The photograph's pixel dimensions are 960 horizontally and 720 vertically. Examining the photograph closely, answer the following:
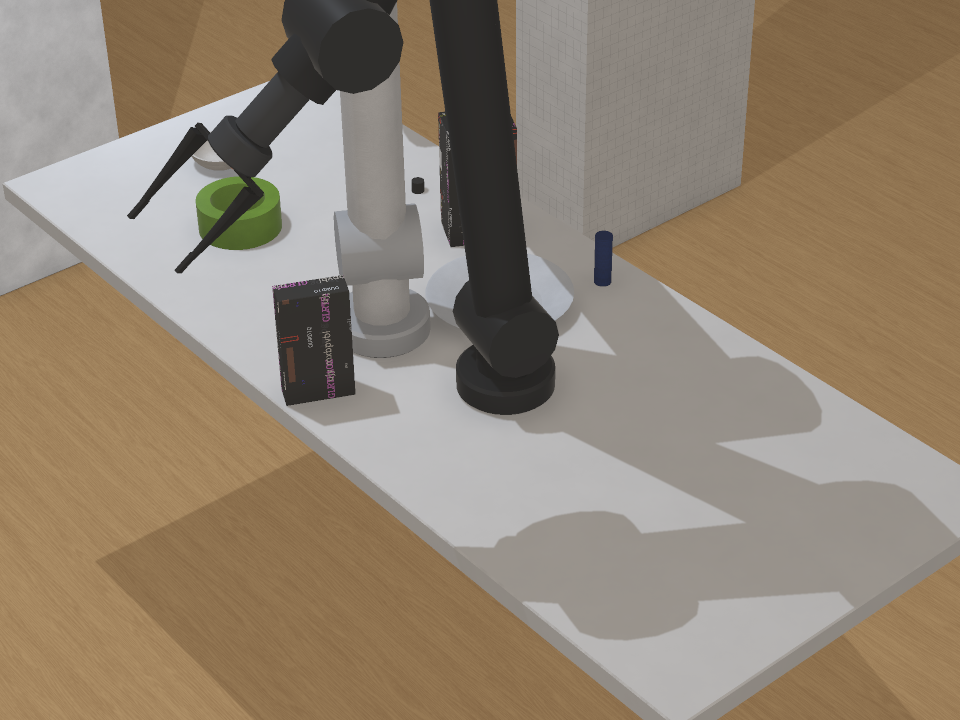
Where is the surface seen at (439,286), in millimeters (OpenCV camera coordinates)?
(-53, -97, 2609)

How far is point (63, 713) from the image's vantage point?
121.25 inches

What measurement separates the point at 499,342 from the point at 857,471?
0.446m

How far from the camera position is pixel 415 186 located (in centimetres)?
281.8

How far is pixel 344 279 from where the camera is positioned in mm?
2373

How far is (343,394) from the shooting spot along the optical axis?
2.442 meters

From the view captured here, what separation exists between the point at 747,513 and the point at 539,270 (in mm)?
531

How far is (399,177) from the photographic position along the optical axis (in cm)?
240.0

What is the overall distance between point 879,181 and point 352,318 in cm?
210.7

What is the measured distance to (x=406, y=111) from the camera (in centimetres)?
459.7

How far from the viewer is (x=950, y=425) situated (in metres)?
3.632

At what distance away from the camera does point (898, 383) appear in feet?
12.258

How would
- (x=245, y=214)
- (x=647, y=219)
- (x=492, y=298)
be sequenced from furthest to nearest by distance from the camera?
(x=647, y=219)
(x=245, y=214)
(x=492, y=298)

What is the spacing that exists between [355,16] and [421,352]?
2.097ft

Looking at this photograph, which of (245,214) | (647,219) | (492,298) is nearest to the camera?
(492,298)

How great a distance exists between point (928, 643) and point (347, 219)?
1.314m

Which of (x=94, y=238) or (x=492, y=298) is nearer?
(x=492, y=298)

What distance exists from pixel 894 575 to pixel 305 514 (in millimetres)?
1488

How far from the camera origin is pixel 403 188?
2.420 meters

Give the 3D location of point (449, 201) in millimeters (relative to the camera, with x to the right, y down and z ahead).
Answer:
(-41, -214, 2667)

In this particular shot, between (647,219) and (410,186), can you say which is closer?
(410,186)

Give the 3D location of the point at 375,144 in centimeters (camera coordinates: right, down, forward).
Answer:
(-12.4, -25.6, 235.4)

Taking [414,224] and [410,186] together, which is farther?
[410,186]
